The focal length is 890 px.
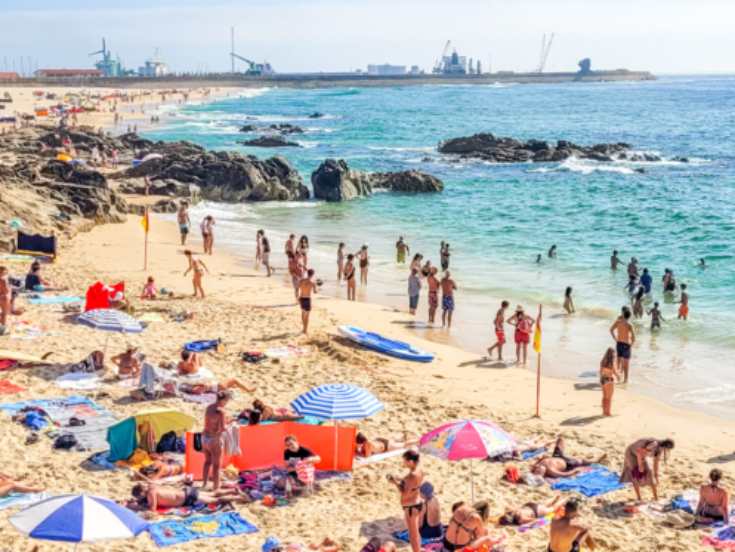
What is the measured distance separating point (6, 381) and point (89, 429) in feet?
8.55

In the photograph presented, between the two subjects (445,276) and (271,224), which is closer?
(445,276)

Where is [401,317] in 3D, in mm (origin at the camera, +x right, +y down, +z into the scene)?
(843, 974, 21323)

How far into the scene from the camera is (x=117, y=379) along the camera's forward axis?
1474cm

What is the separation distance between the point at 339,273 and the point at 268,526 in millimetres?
14756

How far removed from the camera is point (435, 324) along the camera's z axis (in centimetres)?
2072

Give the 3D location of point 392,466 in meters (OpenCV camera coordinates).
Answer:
(0.35, 2.50, 11.89)

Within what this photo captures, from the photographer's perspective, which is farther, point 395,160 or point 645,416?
point 395,160

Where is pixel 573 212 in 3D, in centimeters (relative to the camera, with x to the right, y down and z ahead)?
(872, -269, 3690)

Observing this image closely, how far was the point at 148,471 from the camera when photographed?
11.3 m

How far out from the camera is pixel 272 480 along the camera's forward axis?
11.2 m

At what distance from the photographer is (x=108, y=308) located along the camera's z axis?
17.3 meters

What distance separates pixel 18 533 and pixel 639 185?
3931cm

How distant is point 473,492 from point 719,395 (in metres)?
6.91

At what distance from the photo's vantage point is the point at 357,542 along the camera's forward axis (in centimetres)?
986

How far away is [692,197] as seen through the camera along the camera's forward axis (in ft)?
132

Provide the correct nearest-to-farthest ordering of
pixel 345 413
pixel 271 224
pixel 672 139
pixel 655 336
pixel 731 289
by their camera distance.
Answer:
pixel 345 413 < pixel 655 336 < pixel 731 289 < pixel 271 224 < pixel 672 139

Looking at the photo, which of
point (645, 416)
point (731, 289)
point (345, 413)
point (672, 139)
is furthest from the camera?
point (672, 139)

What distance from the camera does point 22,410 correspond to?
1322cm

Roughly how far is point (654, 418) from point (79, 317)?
10794mm

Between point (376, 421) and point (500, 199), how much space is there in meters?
28.4

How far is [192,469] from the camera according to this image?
11.3 m
